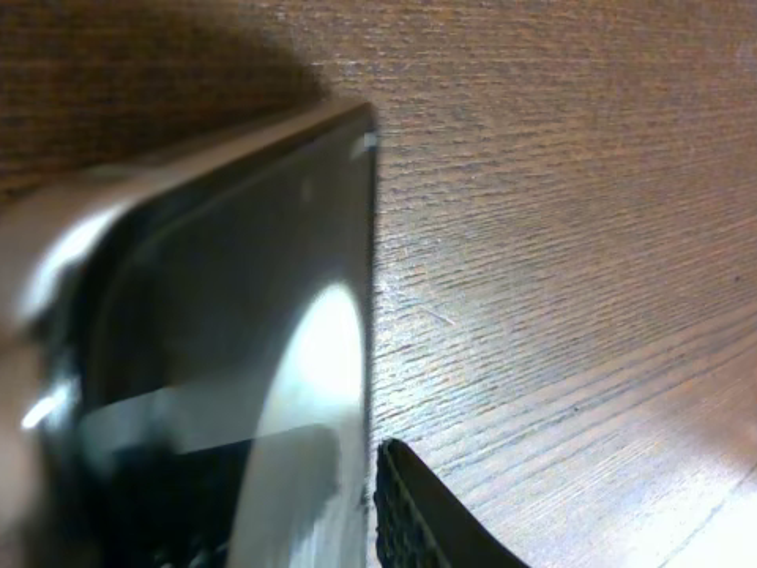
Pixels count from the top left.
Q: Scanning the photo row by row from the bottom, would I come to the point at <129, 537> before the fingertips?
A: yes
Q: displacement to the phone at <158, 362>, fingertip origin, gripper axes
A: 2.1 centimeters to the left, then 3.1 centimeters up, then 1.1 centimeters back
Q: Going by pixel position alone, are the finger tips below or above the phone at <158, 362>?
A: below
